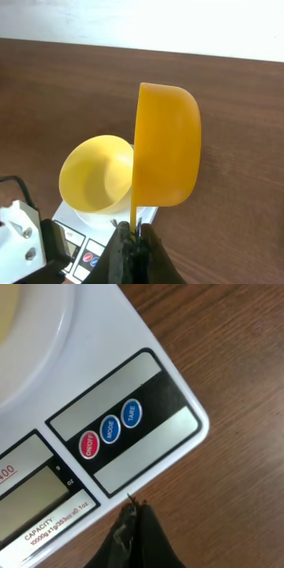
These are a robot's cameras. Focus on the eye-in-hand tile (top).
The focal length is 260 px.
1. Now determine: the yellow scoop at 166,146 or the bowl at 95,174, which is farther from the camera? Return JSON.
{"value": "bowl"}
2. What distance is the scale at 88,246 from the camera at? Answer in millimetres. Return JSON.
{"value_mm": 372}
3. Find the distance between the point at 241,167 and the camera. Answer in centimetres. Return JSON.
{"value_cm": 39.4}
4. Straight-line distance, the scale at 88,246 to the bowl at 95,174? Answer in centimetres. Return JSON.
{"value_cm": 10.8}
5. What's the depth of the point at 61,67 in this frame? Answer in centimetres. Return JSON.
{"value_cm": 67.3}
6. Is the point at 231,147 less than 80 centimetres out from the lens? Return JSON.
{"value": true}
